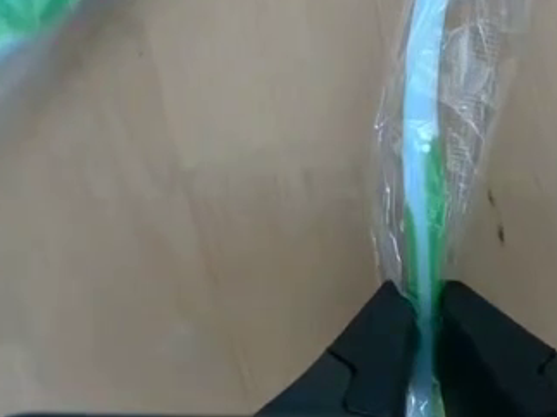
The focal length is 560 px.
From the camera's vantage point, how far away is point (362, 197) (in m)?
0.11

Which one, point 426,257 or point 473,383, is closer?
point 473,383

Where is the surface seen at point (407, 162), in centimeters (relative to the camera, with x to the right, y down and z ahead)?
(2.5, -0.9, 10.4)

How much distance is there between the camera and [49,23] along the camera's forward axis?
0.12 meters

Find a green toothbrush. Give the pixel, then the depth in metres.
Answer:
[423, 221], 0.104 metres

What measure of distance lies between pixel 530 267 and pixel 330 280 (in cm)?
4.0

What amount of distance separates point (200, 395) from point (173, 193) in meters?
0.04

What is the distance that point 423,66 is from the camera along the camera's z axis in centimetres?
10.2

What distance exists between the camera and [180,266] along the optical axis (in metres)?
0.12

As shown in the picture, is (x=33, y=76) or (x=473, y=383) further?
(x=33, y=76)

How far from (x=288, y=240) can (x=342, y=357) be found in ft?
0.15

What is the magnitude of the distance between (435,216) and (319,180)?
2.4cm

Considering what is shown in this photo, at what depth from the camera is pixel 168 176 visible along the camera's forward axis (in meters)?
0.12

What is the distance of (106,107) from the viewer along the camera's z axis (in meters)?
0.12

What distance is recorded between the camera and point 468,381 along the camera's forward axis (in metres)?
0.07

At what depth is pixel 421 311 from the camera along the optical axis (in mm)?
102

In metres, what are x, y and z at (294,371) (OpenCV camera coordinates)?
(0.004, 0.034, 0.118)

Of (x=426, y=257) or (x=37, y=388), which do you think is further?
(x=37, y=388)
